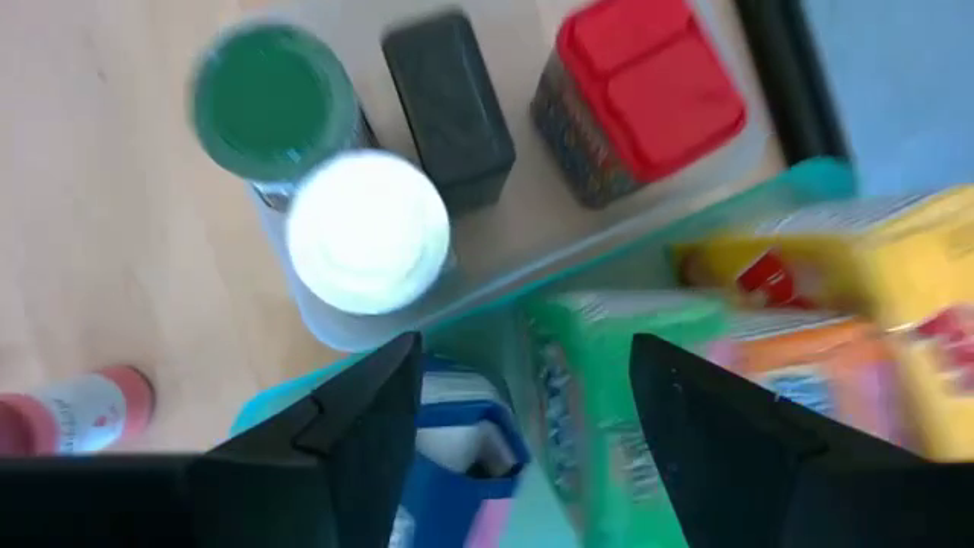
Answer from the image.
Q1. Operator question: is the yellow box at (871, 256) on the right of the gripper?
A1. yes

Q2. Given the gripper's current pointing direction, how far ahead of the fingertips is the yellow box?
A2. approximately 27 mm

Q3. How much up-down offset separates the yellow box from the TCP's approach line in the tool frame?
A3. up: 14 mm

